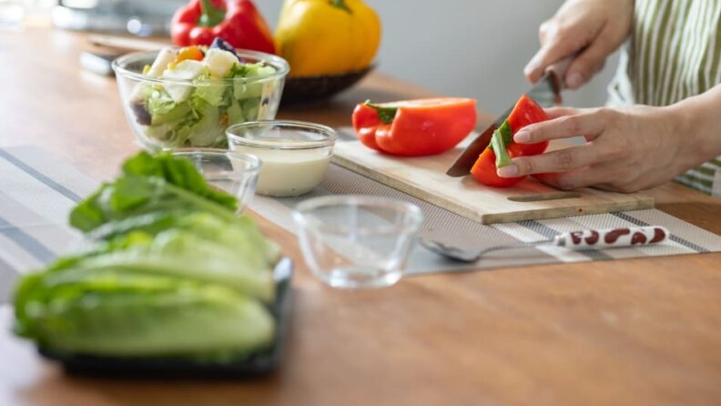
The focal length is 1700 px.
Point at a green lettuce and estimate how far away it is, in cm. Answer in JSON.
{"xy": [137, 315], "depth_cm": 99.6}
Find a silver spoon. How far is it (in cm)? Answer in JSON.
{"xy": [563, 242], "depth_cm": 130.5}
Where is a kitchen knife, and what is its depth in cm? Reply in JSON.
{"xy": [535, 93], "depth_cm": 172.1}
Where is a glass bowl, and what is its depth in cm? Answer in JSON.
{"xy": [195, 102], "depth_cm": 146.3}
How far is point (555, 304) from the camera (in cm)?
118.1
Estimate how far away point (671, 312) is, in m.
1.182
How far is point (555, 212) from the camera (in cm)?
140.7
